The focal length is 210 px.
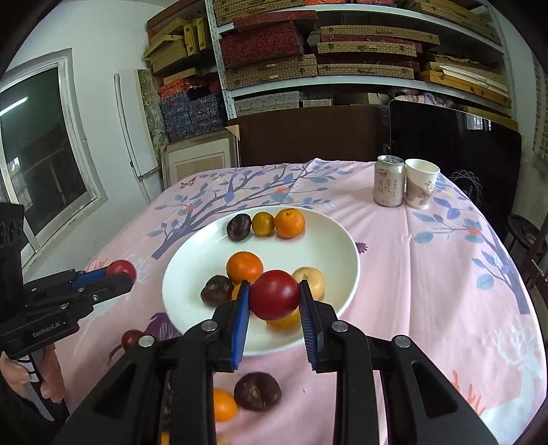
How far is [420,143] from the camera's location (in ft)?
2.661

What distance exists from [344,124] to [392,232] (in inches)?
35.32

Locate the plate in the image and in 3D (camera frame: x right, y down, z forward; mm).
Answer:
[328, 246], at (74, 19, 288)

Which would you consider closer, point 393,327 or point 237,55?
point 393,327

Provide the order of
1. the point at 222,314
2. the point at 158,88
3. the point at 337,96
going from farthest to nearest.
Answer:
the point at 158,88 → the point at 337,96 → the point at 222,314

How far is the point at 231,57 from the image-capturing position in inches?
32.73

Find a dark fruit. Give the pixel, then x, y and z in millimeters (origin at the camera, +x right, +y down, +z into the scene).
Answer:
(257, 390), at (-16, 137, 146)

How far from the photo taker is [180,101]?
1.205 meters

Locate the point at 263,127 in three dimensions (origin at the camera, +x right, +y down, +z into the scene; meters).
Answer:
(-0.072, -0.612, 1.113)

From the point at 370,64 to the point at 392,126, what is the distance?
0.363 metres

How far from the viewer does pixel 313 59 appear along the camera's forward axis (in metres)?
0.817

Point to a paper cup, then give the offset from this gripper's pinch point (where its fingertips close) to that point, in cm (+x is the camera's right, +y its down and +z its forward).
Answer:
[420,187], offset (26.7, -12.1, 18.9)

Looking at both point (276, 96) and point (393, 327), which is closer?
point (393, 327)

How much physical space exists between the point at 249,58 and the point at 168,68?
0.748 m

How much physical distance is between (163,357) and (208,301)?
0.182m

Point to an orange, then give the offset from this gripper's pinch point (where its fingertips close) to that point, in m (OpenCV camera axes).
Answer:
(223, 405), offset (-0.045, 0.109, 0.001)

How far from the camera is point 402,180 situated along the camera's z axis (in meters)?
0.336

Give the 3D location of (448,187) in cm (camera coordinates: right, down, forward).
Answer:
(41.9, -11.1, 37.5)

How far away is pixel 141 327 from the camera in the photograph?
232mm

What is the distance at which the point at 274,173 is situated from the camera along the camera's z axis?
0.567m

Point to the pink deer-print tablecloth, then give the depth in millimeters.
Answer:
[445,274], 210 millimeters

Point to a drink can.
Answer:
(387, 185)

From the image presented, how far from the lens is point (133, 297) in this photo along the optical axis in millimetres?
277
